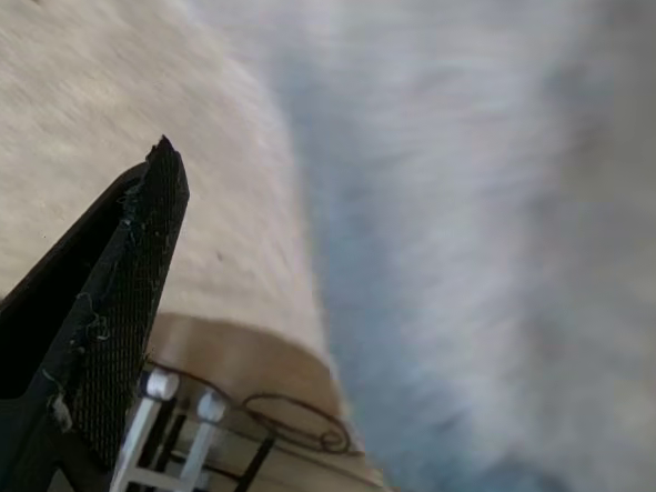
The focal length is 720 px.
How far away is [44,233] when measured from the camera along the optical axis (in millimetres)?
515

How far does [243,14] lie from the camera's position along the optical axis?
0.173 m

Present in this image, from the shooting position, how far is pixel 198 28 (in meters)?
0.184

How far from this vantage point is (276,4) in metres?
0.165

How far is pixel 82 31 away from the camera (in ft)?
0.674
